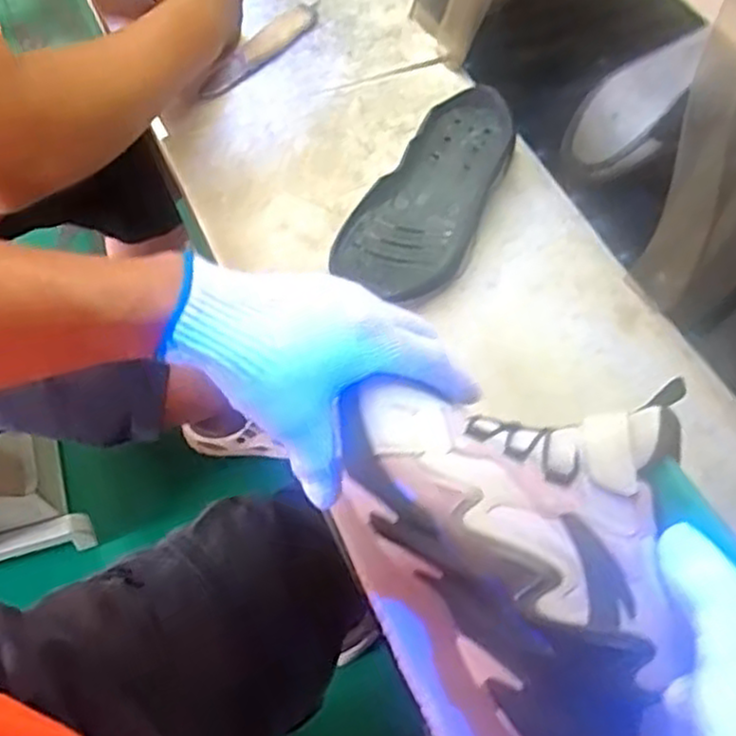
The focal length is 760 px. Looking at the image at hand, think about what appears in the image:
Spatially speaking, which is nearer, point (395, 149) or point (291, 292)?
point (291, 292)

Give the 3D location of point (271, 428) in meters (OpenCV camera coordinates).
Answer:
(-0.054, 0.034, 0.426)

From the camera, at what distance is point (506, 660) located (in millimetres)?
374

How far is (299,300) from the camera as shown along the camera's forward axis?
42.4 centimetres

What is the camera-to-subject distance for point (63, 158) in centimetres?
54.3

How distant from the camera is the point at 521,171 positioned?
2.169ft

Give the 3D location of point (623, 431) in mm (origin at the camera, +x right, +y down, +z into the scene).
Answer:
(133, 33, 392)

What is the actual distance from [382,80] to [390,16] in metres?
0.11

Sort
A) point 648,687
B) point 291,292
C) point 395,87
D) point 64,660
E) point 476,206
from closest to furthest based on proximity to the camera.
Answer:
point 648,687 → point 291,292 → point 64,660 → point 476,206 → point 395,87

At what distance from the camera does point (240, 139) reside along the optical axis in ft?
2.22

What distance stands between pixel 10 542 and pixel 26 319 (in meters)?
0.90

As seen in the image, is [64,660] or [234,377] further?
[64,660]

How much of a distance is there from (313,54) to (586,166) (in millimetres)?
288

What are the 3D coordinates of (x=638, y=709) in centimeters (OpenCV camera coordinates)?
(13.2, 16.7, 37.0)

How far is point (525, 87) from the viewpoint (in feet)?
2.69

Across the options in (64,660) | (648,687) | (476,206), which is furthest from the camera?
(476,206)

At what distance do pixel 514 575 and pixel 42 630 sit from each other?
0.33 metres

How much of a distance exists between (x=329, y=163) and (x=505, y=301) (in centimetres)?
20.4

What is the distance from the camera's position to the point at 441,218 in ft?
2.02

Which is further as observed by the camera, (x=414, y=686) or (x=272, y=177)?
(x=272, y=177)

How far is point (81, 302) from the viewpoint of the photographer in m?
0.38

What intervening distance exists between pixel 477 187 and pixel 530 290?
10.7 centimetres

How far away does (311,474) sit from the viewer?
436mm
